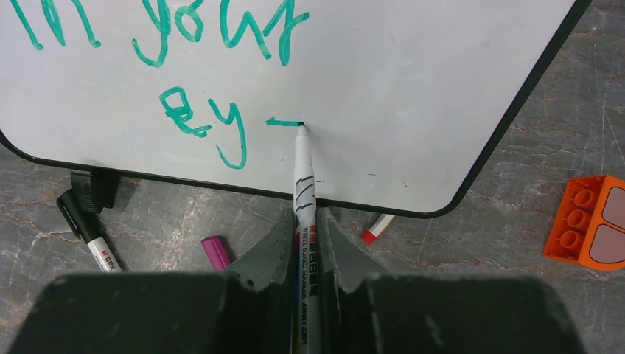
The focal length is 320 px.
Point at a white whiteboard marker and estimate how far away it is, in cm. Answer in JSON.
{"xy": [370, 235], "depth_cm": 22.6}
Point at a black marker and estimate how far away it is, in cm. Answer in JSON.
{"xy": [81, 220], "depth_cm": 22.1}
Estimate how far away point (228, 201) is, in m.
0.23
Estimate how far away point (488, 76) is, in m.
0.15
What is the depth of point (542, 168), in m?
0.24
